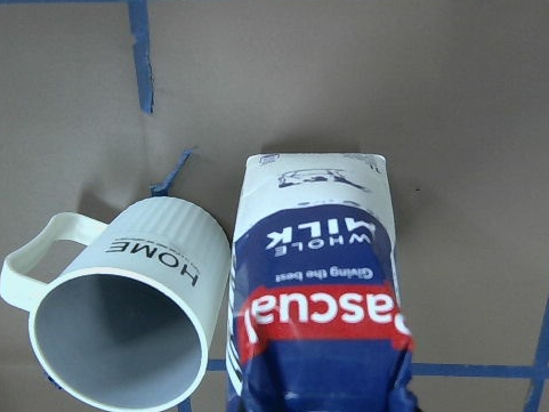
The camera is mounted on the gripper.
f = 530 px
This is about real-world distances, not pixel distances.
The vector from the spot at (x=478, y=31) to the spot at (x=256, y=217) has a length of 16.5cm.
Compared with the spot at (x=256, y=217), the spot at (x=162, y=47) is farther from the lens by 9.5cm.
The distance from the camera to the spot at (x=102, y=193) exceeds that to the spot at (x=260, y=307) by 18.0cm.
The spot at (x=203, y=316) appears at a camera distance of 24.4cm.
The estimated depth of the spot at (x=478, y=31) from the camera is 26.9cm.
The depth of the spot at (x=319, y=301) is 14.0cm.
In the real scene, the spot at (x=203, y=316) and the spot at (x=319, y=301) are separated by 11.6cm, point to point.
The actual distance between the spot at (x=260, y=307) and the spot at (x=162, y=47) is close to 19.1cm.
